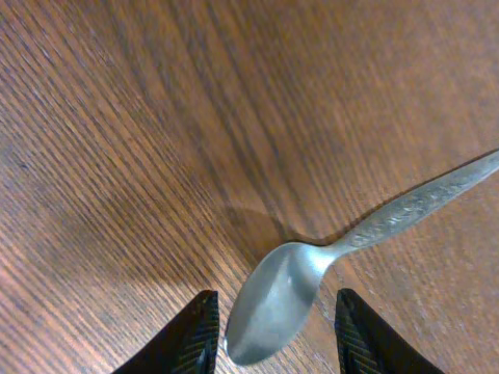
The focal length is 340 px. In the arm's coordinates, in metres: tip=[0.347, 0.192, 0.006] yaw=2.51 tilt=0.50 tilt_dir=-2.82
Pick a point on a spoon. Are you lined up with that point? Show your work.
Spoon: at (280, 289)
Where the gripper would land: (262, 288)
Gap right in the picture ≈ 0.006 m
Gap up in the picture ≈ 0.000 m
Picture right, in the arm's axes = (cos(yaw), sin(yaw)) = (cos(2.51), sin(2.51)) = (-0.807, 0.590)
Picture up, in the arm's axes = (-sin(yaw), cos(yaw)) = (-0.590, -0.807)
Move = gap right * picture right + gap up * picture up = 0.006 * (-0.807, 0.590) + 0.000 * (-0.590, -0.807) = (-0.005, 0.004) m
Target = tip + move = (0.347, 0.192) + (-0.005, 0.004) = (0.342, 0.196) m
Distance to move = sqrt((-0.005)^2 + 0.004^2) = 0.006 m
Lined up (within 0.02 m)? 0.006 < 0.02, so yes
